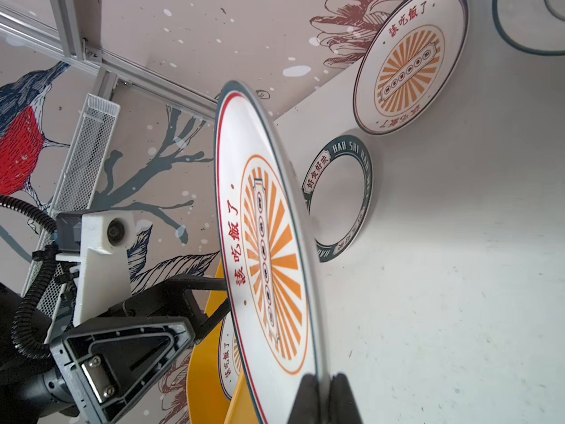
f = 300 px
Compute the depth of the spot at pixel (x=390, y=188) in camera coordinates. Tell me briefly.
Estimated at 357 millimeters.
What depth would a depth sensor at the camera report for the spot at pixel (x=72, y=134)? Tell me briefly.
About 691 millimeters from the camera.
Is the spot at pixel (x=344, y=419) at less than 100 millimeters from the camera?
yes
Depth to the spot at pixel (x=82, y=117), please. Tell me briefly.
636 millimeters from the camera.
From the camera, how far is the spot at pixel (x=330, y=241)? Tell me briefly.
Roughly 432 millimeters.
